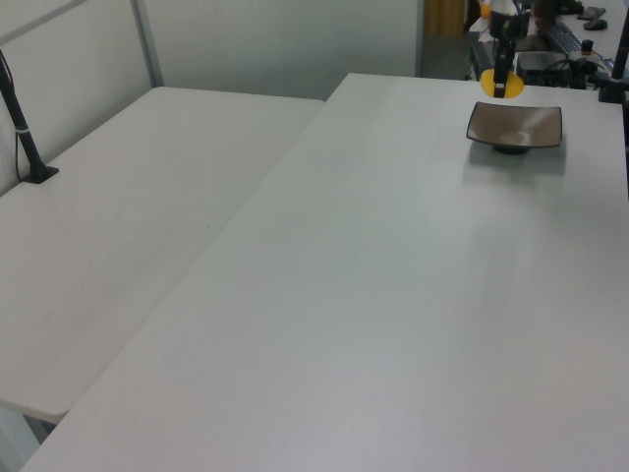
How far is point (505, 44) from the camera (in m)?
1.22
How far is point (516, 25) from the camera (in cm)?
119.1
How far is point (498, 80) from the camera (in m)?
1.24
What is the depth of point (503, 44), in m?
1.22
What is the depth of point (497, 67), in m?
1.22
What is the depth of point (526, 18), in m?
1.19
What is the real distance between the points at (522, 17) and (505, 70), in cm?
10.4
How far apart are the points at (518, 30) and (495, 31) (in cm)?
4.4
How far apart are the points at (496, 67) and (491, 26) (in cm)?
8.5
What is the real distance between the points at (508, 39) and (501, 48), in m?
0.02
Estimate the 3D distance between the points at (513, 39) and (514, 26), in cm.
2.8
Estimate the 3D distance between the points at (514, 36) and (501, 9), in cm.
6.4
